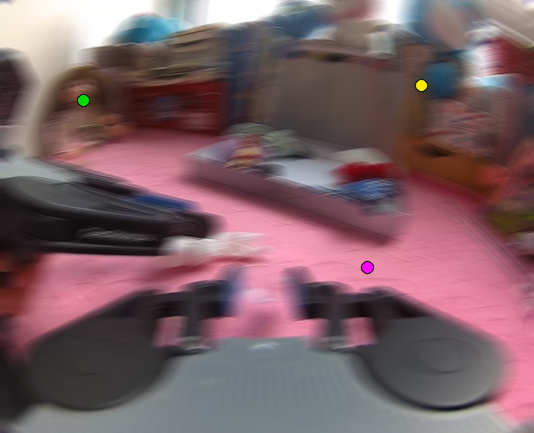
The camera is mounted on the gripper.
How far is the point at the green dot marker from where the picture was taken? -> Around 17.9 inches.
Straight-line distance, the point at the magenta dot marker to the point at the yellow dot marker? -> Close to 18.5 inches.
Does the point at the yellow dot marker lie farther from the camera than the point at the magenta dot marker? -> yes
